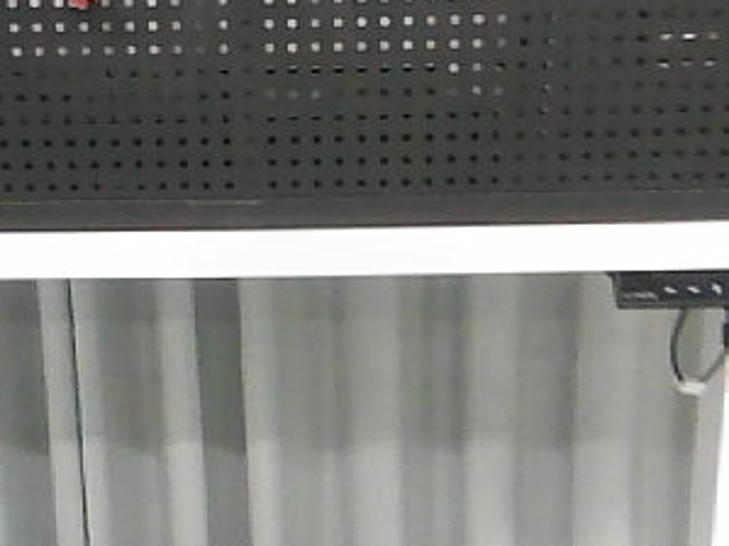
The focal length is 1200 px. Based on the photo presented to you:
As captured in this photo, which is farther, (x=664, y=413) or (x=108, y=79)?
(x=664, y=413)

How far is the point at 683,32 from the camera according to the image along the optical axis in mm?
851

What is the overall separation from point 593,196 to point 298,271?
0.711 feet

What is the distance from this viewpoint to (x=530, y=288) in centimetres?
155.6

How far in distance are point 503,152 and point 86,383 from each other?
2.923ft

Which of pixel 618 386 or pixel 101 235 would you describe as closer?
pixel 101 235

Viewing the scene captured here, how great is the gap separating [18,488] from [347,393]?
479 millimetres

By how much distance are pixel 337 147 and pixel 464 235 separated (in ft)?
0.353

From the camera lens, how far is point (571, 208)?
0.875 meters

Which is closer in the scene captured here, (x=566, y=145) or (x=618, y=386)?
(x=566, y=145)

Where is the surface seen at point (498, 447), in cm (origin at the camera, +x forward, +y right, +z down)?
(162.8, 18.0, 23.6)

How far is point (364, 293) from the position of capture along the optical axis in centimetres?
155.6

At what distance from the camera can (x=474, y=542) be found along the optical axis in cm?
166.7

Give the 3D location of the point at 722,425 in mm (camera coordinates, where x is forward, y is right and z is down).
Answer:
(1153, 335, 144)

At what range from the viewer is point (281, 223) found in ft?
2.828

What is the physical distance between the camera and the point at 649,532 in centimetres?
168.3

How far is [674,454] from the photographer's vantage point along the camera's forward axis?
5.423 ft

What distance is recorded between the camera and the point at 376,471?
1633 mm

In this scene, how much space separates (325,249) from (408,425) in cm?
82.0

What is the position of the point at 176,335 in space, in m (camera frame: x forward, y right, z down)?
(1.570, -0.247, 0.081)

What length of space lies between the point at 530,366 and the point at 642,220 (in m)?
0.752
